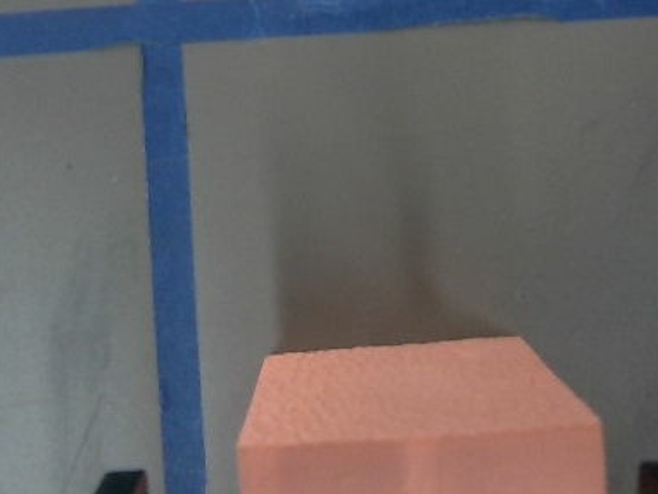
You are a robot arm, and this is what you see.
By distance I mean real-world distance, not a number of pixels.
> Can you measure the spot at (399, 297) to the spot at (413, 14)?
around 6.6 centimeters
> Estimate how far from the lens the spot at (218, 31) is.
around 18.2 centimeters
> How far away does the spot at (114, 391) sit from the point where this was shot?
around 19.2 centimeters
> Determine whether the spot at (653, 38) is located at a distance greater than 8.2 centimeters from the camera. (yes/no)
yes
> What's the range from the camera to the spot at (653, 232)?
around 18.7 centimeters
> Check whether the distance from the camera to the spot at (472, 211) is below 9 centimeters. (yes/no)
no
